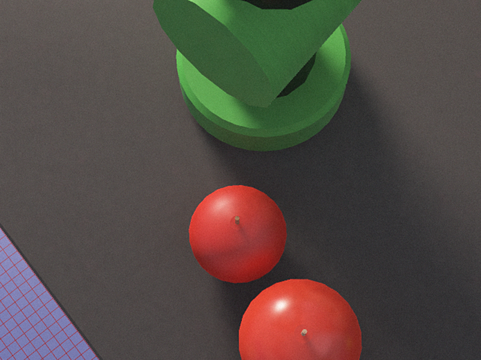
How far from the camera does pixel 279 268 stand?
524mm

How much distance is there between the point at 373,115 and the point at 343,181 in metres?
0.053

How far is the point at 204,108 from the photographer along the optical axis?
0.522 meters

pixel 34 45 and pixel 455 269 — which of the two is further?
pixel 34 45

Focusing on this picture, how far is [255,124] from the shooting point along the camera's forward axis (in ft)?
1.697

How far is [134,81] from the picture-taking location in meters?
0.566

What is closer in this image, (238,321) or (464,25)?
(238,321)

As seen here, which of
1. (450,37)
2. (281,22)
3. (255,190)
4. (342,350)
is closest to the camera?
(281,22)

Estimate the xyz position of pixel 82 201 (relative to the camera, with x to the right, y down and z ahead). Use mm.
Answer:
(-106, 14, 539)

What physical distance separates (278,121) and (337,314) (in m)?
0.134

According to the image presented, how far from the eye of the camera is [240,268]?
47.9cm

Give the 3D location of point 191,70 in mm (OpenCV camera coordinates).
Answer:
(-32, -72, 529)

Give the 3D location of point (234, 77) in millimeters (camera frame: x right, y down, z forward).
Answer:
(-4, -59, 459)

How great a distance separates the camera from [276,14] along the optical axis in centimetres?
41.7

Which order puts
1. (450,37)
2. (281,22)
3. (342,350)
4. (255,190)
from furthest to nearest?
(450,37), (255,190), (342,350), (281,22)

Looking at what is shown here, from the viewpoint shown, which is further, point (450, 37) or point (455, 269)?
point (450, 37)

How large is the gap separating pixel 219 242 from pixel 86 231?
0.107 metres

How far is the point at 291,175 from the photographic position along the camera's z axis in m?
0.543

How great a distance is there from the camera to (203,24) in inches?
16.79

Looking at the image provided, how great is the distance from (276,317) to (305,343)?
2.1cm

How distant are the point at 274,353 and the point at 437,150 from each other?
19.4 centimetres

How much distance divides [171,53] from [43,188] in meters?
0.131

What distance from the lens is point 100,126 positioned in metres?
0.555
